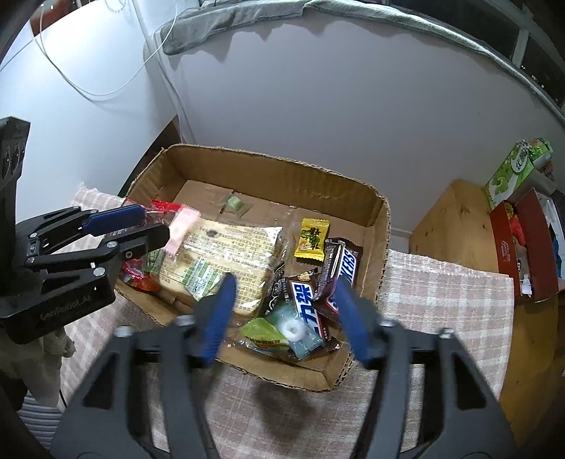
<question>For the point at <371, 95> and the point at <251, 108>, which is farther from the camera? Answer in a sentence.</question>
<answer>The point at <251, 108> lies farther out.</answer>
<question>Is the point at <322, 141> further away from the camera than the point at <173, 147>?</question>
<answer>yes</answer>
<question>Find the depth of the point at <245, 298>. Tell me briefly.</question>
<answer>Approximately 165mm.</answer>
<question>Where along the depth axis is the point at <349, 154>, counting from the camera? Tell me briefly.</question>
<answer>About 629mm from the camera.</answer>
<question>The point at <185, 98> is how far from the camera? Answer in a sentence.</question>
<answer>It's about 569mm away.</answer>
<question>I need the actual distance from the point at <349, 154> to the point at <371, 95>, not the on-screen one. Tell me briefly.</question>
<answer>Straight line: 216mm.</answer>
